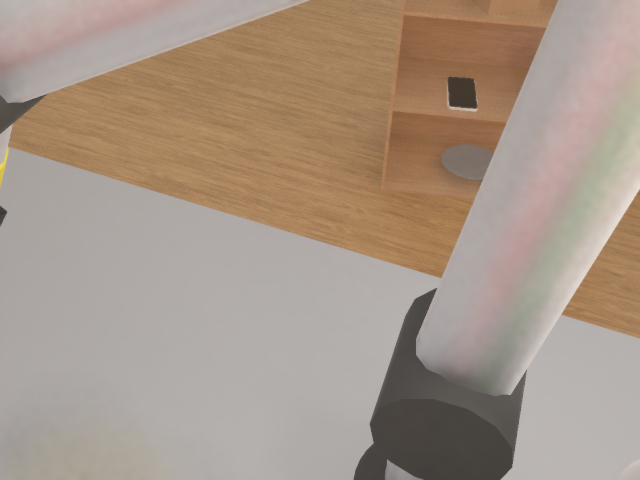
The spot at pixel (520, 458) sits 596mm from the camera.
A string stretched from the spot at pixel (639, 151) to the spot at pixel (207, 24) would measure 184mm.
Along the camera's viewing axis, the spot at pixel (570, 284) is 341mm out.
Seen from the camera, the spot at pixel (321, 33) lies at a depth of 2707mm.
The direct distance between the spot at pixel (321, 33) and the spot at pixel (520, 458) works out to 2322mm.
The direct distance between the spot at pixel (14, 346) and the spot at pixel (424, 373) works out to 426mm.
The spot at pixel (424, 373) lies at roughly 409mm from the camera.
